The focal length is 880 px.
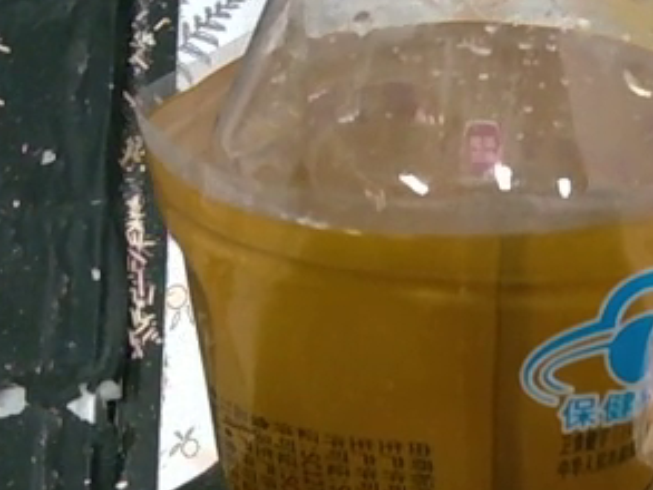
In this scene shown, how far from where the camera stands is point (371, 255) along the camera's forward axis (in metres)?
0.067

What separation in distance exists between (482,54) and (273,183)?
20mm

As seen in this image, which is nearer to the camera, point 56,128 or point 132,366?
point 132,366

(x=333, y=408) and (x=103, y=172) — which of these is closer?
(x=333, y=408)

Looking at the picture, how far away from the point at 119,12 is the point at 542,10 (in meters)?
0.319

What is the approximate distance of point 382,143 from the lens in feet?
0.233

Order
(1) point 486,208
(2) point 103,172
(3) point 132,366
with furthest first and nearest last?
(2) point 103,172
(3) point 132,366
(1) point 486,208

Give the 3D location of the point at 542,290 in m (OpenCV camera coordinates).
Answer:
(0.017, 0.004, 0.067)

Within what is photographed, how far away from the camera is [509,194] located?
66 mm

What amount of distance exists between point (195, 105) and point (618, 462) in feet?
0.170

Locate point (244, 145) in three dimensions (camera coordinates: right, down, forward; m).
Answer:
(-0.007, -0.008, 0.076)

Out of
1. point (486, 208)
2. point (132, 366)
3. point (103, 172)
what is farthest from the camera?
point (103, 172)

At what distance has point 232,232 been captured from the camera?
7.3 centimetres

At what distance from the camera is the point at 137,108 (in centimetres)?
35.4

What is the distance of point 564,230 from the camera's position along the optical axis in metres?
0.065

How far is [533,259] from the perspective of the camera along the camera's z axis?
6.5 cm

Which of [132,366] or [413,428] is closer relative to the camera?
[413,428]

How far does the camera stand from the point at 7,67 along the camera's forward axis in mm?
364

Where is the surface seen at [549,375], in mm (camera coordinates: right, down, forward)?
(18, 11, 70)

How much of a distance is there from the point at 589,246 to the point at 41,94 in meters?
0.323

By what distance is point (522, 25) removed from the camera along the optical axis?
0.074m
